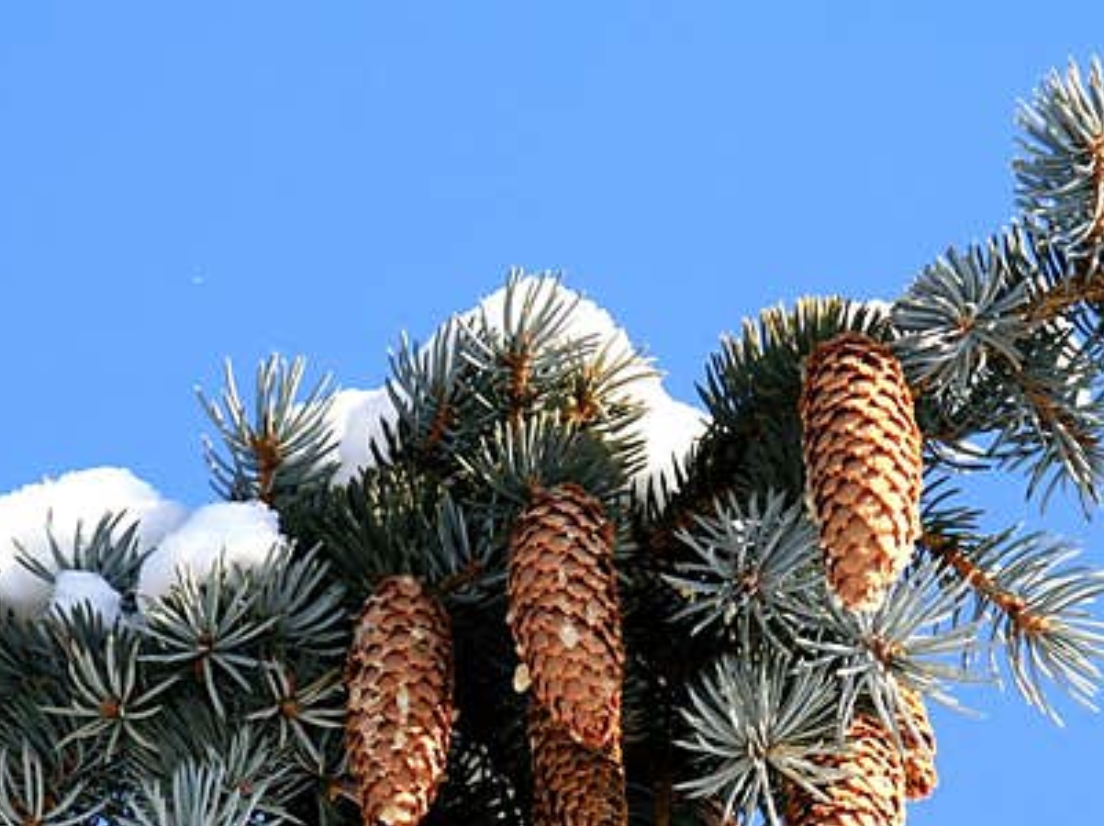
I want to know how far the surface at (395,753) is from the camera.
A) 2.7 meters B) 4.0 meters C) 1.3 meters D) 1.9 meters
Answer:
C) 1.3 meters
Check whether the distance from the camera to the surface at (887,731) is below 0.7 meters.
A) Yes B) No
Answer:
B) No
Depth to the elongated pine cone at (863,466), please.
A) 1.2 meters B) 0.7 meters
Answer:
A) 1.2 meters
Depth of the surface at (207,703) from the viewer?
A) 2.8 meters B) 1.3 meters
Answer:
B) 1.3 meters
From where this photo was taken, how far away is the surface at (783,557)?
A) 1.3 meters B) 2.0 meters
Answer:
A) 1.3 meters
